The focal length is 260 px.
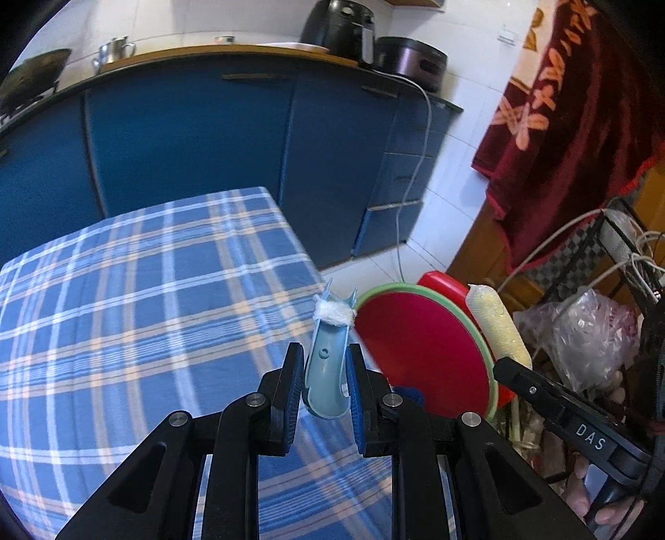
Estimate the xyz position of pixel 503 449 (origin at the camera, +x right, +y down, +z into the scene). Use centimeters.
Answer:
(5.1, 4.7, 4.9)

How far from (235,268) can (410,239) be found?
121.6 cm

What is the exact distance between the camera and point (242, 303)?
9.03 inches

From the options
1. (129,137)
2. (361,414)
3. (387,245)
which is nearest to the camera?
(361,414)

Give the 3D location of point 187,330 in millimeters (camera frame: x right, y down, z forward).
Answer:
(-122, 40, 198)

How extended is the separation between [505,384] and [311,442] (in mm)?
142

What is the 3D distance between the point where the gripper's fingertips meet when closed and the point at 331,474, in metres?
0.097

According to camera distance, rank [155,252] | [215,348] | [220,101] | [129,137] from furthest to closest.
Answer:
[220,101] > [129,137] > [155,252] > [215,348]

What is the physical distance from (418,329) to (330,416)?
349 millimetres

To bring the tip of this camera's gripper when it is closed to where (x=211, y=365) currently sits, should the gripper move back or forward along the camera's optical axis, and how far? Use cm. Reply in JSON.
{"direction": "forward", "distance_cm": 5.2}

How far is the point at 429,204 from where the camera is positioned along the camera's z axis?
1.144 meters

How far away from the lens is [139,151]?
1.192ft

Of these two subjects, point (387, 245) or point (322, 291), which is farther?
point (387, 245)

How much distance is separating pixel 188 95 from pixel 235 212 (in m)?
0.312

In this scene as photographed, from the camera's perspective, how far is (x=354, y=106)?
595 mm

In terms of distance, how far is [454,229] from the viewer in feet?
3.578

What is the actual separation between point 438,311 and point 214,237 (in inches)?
13.64

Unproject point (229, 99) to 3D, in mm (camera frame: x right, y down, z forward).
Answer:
(-204, -387, 408)

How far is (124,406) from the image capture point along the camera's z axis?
136mm

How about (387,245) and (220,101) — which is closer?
(220,101)

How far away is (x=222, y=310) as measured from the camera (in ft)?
0.720

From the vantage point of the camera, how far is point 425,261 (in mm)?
1272

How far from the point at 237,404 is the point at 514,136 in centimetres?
84.4

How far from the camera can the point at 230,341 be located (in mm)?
201

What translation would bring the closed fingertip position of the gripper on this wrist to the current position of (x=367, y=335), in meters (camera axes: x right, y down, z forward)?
(0.066, 0.050, 0.278)

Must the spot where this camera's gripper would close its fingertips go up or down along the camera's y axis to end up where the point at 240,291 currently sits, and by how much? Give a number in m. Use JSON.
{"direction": "up", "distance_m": 0.027}

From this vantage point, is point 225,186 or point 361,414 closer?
point 361,414
